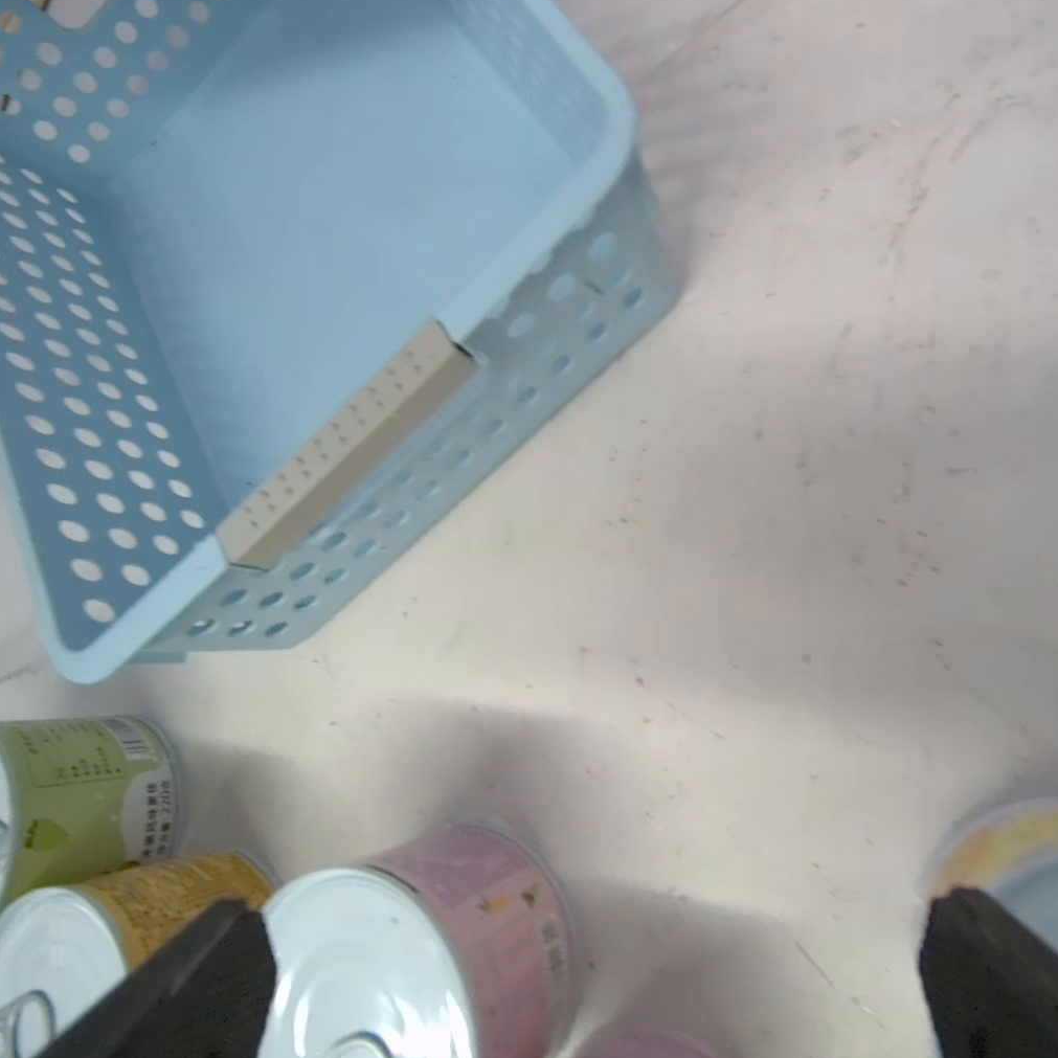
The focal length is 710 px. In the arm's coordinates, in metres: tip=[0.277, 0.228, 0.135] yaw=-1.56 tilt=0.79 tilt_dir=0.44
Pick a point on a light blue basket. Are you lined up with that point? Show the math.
Light blue basket: pixel (318, 155)
Where the gripper would land if lowered vertically: (752, 819)
Offset right in the picture ≈ -0.179 m
Offset up in the picture ≈ 0.253 m
Picture right, in the arm's axes = (cos(yaw), sin(yaw)) = (cos(-1.56), sin(-1.56)) = (0.011, -1.000)
Picture up, in the arm's axes = (-sin(yaw), cos(yaw)) = (1.000, 0.011)
Move = offset right × picture right + offset up × picture up = -0.179 × (0.011, -1.000) + 0.253 × (1.000, 0.011) = (0.251, 0.182) m
Target = tip + move = (0.277, 0.228) + (0.251, 0.182) = (0.528, 0.410) m
Distance to move = √(0.251² + 0.182²) = 0.310 m
Lined up (within 0.02 m)? 0.310 ≥ 0.02, so no
